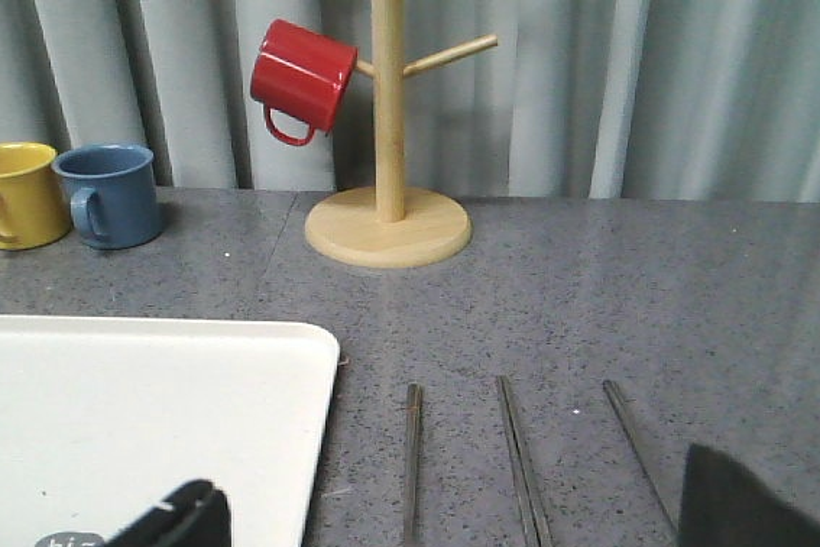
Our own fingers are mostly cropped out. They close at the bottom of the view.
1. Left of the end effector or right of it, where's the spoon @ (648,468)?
right
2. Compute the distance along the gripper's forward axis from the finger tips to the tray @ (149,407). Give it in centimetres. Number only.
28.8
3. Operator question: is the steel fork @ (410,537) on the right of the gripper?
nope
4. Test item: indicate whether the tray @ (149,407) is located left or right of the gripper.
left
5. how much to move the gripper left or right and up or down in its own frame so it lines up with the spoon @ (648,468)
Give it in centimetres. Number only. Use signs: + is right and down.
10.9, 14.3
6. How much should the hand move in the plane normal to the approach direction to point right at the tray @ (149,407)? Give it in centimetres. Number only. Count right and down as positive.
-18.4, 12.3
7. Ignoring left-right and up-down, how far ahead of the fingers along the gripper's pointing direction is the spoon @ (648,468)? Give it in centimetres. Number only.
25.4
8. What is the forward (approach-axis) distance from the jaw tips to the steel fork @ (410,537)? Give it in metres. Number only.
0.198
